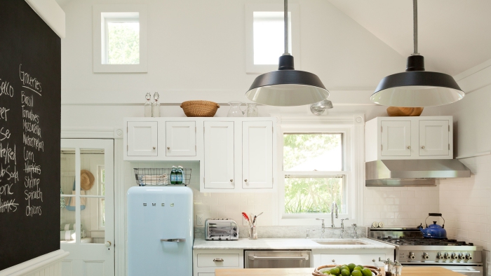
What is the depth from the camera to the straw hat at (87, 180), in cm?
495.3
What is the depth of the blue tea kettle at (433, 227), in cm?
478.1
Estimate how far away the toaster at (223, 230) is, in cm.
475.0
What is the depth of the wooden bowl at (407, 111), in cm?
480.5
